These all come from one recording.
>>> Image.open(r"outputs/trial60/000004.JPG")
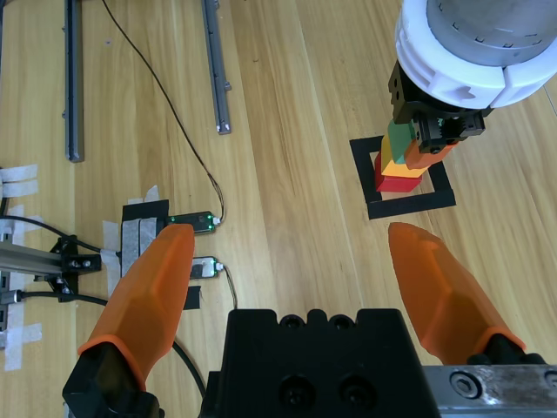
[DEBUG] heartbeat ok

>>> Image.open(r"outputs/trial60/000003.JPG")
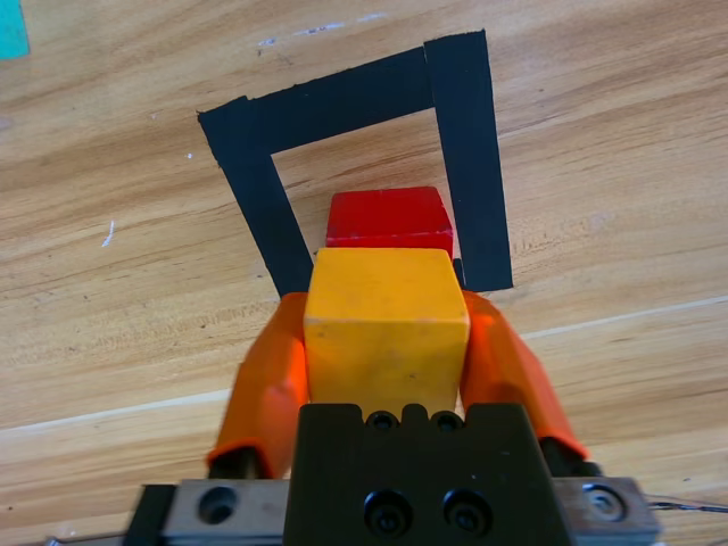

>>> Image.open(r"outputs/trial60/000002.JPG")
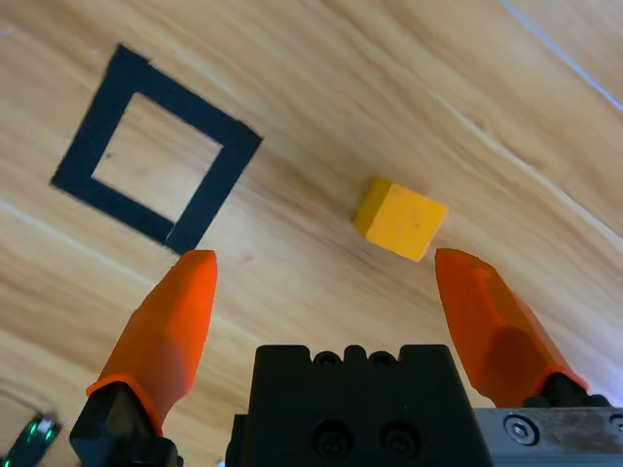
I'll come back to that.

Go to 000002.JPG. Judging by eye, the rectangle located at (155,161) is 9.9 inches from the camera.
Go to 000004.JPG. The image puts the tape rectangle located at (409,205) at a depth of 15.5 inches.
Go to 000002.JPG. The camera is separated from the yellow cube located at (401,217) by 9.2 inches.
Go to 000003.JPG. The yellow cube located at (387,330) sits 4.3 inches from the camera.
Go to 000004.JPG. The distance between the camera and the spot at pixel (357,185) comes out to 15.8 inches.
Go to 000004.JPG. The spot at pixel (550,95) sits 16.6 inches from the camera.
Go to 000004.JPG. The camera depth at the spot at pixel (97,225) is 15.9 inches.
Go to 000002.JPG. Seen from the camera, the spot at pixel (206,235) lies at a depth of 10.6 inches.
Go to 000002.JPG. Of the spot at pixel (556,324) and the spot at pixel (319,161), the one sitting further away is the spot at pixel (556,324).
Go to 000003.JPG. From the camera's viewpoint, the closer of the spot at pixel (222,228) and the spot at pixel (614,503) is the spot at pixel (614,503).
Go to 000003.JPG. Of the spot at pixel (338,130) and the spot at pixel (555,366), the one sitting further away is the spot at pixel (555,366).
